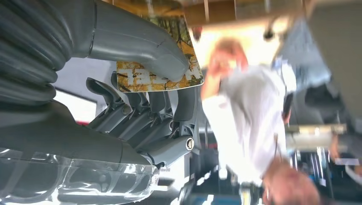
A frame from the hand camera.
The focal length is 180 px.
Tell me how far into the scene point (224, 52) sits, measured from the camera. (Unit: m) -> Maybe 0.466m.
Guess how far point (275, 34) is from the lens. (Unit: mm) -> The camera is 427mm from point (275, 34).
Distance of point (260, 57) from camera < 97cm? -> yes
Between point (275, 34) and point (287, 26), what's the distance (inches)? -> 1.3in or so.
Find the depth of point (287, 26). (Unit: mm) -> Approximately 397mm.
